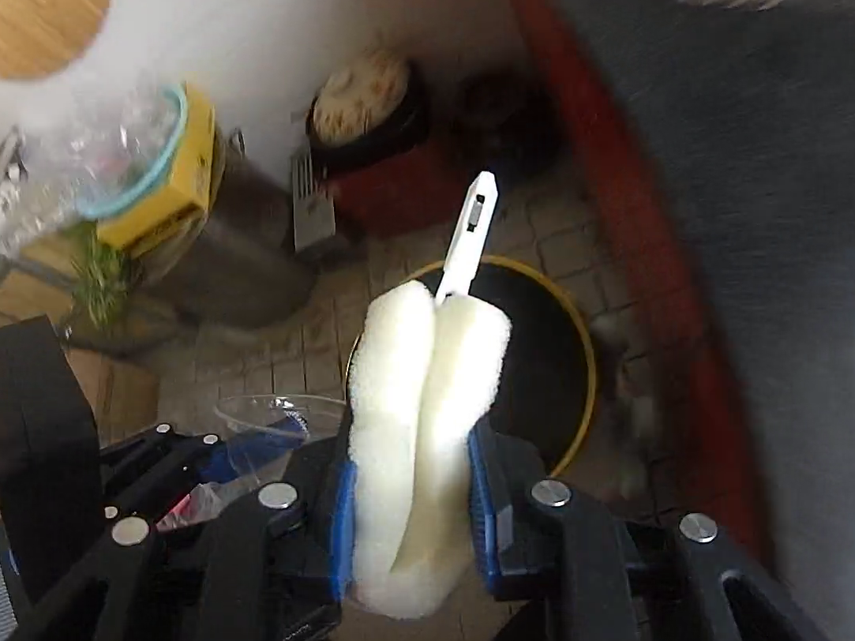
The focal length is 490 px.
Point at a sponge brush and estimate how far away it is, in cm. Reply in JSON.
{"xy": [392, 357], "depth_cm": 10.5}
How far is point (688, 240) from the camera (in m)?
0.14
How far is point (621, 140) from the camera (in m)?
0.17
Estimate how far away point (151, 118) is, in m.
0.77
